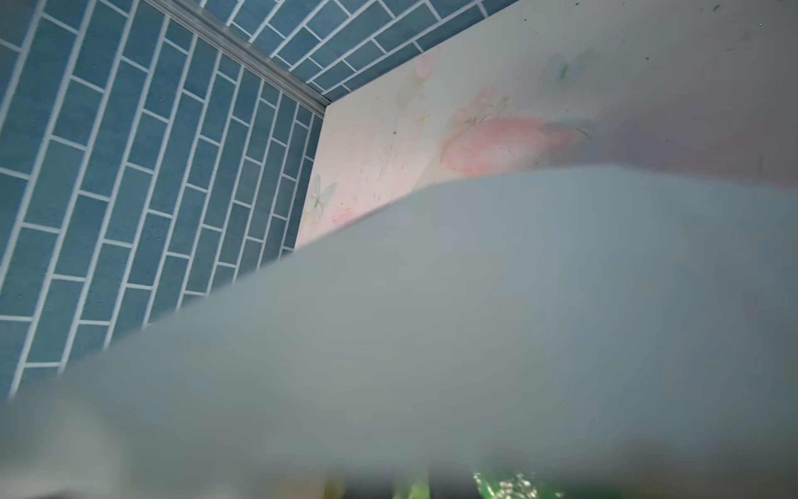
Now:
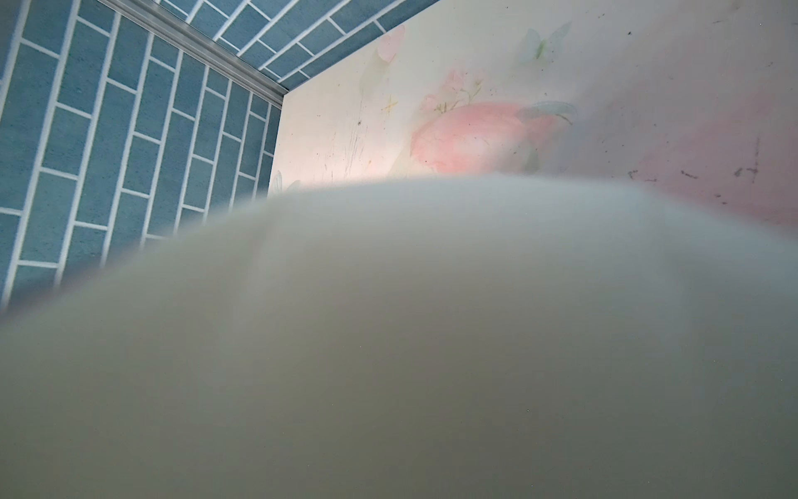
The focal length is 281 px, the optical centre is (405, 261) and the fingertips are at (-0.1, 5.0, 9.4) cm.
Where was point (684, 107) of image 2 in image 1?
[694, 125]
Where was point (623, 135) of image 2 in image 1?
[636, 149]
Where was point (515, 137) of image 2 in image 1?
[537, 148]
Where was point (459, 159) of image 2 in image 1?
[485, 167]
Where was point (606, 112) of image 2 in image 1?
[622, 128]
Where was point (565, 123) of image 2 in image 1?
[584, 137]
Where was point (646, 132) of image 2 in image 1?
[658, 146]
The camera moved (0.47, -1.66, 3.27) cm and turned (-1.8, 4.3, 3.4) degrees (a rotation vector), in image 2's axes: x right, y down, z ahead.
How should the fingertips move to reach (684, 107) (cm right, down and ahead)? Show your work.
Same point in image 1: (694, 125)
Lens distortion: small
With the camera's turn undone = (694, 125) rotated by (1.8, -4.3, -3.4) degrees = (650, 108)
Disparity in x = 650 - 684 = -34 px
Pixels from centre = 650 - 405 = 245 px
Depth = (focal length * move right - pixels from centre * move ahead) / disparity = (281 * 0.47 - 245 * 3.27) / (-34) = (132.07 - 801.15) / (-34) = -669.08 / (-34) = 19.7 cm
Right of the camera ~ 19.6 cm
Down from the camera ~ -10.2 cm
Offset = (right, down, depth) - fingertips = (19.6, -10.2, 19.7) - (-0.1, 5.0, 9.4) = (19.7, -15.2, 10.3) cm
Would closing now pinch that exact spot? no
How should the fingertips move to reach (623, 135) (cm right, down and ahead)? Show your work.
Same point in image 1: (636, 149)
Lens distortion: small
With the camera's turn undone = (636, 149) rotated by (1.8, -4.3, -3.4) degrees = (599, 133)
Disparity in x = 599 - 623 = -24 px
Pixels from centre = 599 - 405 = 194 px
Depth = (focal length * move right - pixels from centre * move ahead) / disparity = (281 * 0.47 - 194 * 3.27) / (-24) = (132.07 - 634.38) / (-24) = -502.31 / (-24) = 20.9 cm
Right of the camera ~ 16.2 cm
Down from the camera ~ -8.8 cm
Offset = (right, down, depth) - fingertips = (16.2, -8.8, 20.9) - (-0.1, 5.0, 9.4) = (16.3, -13.8, 11.5) cm
Would closing now pinch that exact spot? no
